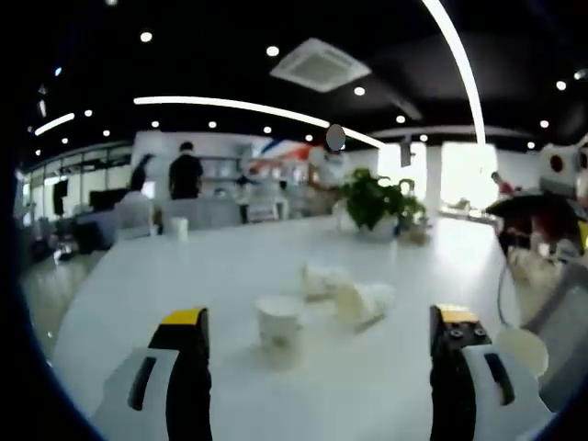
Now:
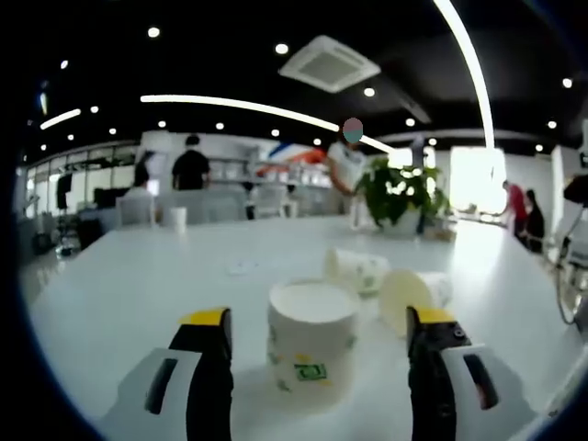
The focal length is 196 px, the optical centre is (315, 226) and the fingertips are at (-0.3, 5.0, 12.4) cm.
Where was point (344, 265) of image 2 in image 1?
[312, 276]
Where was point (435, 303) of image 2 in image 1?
[368, 311]
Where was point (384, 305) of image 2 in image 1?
[339, 306]
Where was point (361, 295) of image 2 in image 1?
[326, 298]
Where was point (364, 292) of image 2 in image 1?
[329, 295]
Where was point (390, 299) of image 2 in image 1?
[343, 303]
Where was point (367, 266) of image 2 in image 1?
[329, 278]
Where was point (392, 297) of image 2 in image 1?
[344, 301]
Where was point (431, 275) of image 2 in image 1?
[374, 285]
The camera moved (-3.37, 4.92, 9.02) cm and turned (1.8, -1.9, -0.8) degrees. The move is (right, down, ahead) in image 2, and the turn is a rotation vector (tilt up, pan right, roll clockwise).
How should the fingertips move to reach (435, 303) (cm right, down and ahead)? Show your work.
Match in image 1: (368, 311)
Lens distortion: too large to triangulate
Depth ≈ 15.7 cm
Right of the camera ≈ 11.9 cm
Down from the camera ≈ 7.7 cm
Offset = (right, down, depth) − fingertips = (11.9, 7.7, 15.7) − (-0.3, 5.0, 12.4) = (12.2, 2.7, 3.3) cm
Between the fingers? no
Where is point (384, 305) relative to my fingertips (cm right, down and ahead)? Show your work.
Match in image 1: (339, 306)
Lens distortion: too large to triangulate
Depth ≈ 20.7 cm
Right of the camera ≈ 8.1 cm
Down from the camera ≈ 9.3 cm
Offset = (right, down, depth) − fingertips = (8.1, 9.3, 20.7) − (-0.3, 5.0, 12.4) = (8.4, 4.3, 8.3) cm
Between the fingers? no
